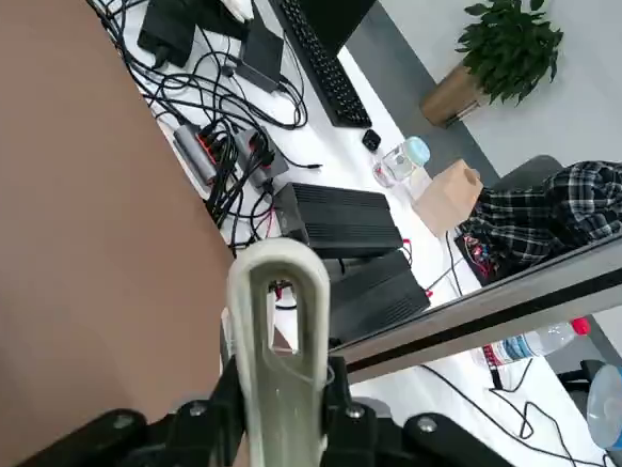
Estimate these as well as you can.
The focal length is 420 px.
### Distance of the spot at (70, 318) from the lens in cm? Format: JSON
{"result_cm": 43.8}

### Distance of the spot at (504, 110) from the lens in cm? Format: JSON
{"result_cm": 301.3}

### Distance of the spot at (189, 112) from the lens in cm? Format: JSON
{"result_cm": 68.6}

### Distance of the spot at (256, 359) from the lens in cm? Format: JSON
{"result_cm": 14.4}

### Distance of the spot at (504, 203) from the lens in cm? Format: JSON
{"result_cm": 162.1}

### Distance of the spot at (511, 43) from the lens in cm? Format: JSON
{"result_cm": 262.0}

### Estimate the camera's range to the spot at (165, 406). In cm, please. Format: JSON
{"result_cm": 45.4}

